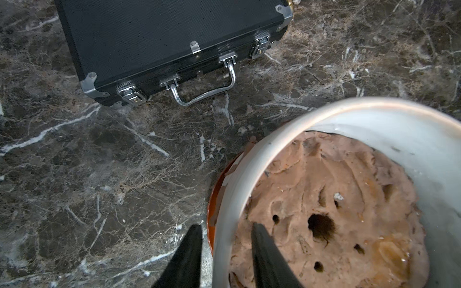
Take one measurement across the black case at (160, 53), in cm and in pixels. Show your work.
Physical span ~ 26.7 cm
Endpoints: (70, 53), (264, 53)
Apparent span = 264 - 70 = 194 px
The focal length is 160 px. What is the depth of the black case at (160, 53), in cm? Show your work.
Depth = focal length * physical span / apparent span = 160 * 26.7 / 194 = 22.0 cm
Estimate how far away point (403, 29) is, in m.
0.30
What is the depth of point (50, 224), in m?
0.23
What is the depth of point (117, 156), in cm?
24.8
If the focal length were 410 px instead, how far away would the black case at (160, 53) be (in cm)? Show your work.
Depth = focal length * physical span / apparent span = 410 * 26.7 / 194 = 56.4 cm
